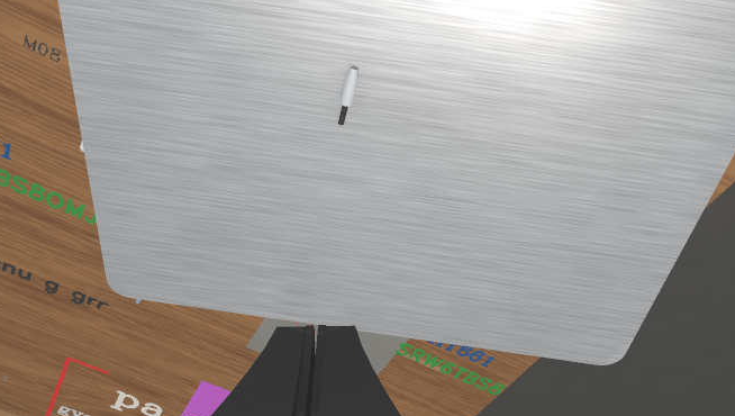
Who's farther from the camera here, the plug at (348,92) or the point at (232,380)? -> The point at (232,380) lies farther out.
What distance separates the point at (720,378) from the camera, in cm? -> 142.5 cm or so.
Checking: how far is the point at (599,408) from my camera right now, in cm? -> 152.3 cm or so.
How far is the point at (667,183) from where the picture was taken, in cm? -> It's 37.2 cm away.
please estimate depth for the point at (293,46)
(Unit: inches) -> Looks like 13.3 in.
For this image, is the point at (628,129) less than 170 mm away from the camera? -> No
